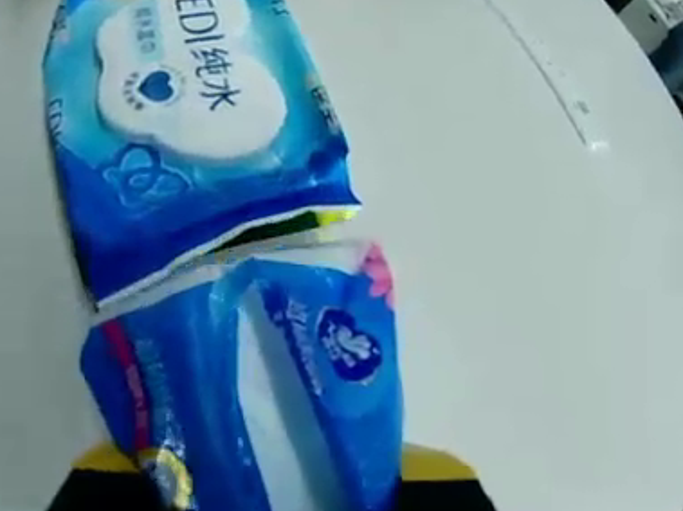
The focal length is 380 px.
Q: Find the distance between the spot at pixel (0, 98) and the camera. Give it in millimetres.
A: ~127 mm
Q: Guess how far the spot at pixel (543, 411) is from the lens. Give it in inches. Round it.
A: ~7 in
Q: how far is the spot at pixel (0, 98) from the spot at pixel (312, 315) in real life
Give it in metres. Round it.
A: ~0.20 m
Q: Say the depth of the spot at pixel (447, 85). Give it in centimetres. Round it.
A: ~22 cm
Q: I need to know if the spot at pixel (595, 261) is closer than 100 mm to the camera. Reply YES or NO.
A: NO
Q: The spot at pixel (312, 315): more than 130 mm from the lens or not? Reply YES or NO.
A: NO
